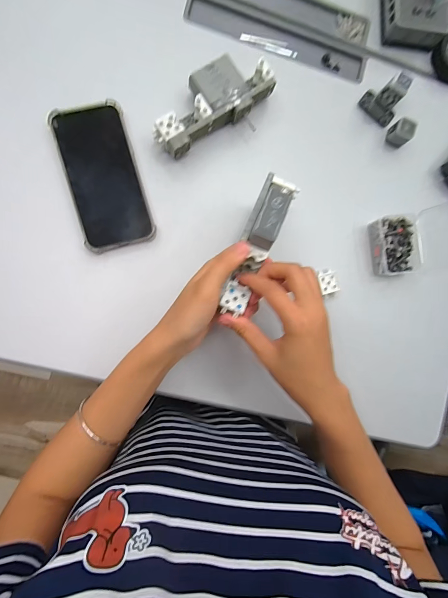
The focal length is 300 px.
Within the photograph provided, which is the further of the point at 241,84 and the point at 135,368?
the point at 241,84

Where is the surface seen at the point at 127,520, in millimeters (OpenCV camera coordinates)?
(-61, 141, 193)

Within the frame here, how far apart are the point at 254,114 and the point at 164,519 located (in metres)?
0.43

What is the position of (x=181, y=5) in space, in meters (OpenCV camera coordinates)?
(-0.052, -0.361, 0.372)

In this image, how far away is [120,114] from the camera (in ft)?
1.15

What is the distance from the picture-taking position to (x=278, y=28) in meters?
0.40

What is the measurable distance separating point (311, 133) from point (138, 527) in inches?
17.73

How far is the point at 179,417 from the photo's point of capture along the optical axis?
0.36 meters

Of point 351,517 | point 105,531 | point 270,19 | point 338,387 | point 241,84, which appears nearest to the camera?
point 105,531

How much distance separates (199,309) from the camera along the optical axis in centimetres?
26.9

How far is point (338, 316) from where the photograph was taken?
1.411ft

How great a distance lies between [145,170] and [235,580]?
378mm

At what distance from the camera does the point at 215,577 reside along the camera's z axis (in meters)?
0.17

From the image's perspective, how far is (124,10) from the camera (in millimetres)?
362

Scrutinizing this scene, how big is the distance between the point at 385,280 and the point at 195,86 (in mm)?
338

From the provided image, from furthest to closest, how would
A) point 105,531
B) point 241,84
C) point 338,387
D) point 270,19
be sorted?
1. point 270,19
2. point 241,84
3. point 338,387
4. point 105,531

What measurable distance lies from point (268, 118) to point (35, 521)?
506 millimetres

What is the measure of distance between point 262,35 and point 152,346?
1.358ft

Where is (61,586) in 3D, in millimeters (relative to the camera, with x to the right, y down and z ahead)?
(-88, 156, 164)

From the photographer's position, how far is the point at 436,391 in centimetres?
41.7

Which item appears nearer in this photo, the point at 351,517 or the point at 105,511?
the point at 105,511

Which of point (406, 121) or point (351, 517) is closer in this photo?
point (351, 517)

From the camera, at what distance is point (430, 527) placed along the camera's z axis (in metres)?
0.58
